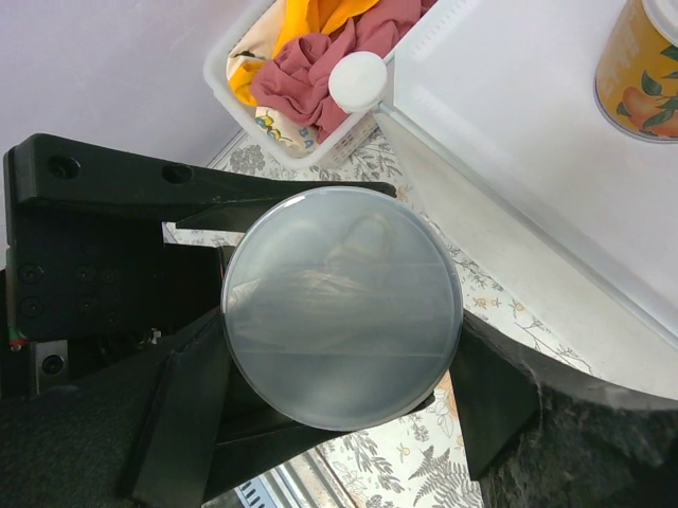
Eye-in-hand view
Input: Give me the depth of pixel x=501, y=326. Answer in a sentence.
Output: The camera's distance to pixel x=501, y=326 comes out to 48.1 cm.
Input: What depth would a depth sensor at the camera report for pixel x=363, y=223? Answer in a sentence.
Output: Seen from the camera, pixel x=363, y=223 lies at a depth of 12.4 cm.
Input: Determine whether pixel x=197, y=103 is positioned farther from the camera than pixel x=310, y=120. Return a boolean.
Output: True
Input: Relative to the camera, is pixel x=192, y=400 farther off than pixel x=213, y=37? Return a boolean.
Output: False
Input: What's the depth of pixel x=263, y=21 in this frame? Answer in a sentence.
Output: Pixel x=263, y=21 sits 54.9 cm from the camera.
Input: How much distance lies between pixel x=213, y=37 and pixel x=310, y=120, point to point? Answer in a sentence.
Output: The straight-line distance between pixel x=213, y=37 and pixel x=310, y=120 is 22.3 cm.
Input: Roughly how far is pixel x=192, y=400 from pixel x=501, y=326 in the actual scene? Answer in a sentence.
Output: distance from pixel x=192, y=400 to pixel x=501, y=326 is roughly 44.2 cm
